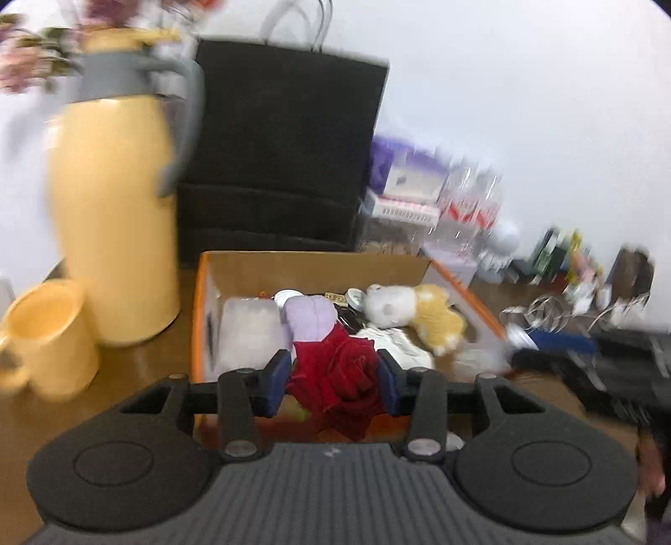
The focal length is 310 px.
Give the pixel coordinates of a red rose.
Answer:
[340, 377]

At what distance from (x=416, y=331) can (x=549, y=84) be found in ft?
1.931

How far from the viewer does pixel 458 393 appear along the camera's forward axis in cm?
9.2

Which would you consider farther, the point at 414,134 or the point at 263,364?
the point at 414,134

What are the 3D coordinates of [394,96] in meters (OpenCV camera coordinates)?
(0.099, -0.299, 0.441)

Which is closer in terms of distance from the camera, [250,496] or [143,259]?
[250,496]

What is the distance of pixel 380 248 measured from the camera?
1.507 ft

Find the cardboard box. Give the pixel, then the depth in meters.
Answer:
(315, 264), 0.395 meters

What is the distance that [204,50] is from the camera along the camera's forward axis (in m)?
0.281

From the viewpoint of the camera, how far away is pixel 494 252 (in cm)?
60.1

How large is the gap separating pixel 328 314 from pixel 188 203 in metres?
0.240

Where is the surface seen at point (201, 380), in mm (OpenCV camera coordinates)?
(-95, 72, 201)

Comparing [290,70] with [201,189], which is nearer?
[290,70]

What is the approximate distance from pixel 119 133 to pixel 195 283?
0.240m

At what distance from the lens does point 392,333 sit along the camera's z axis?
37.1 centimetres

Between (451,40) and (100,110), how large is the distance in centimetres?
52.2

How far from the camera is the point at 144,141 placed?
209mm

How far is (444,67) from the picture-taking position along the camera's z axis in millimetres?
418

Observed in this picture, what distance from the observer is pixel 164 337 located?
304mm
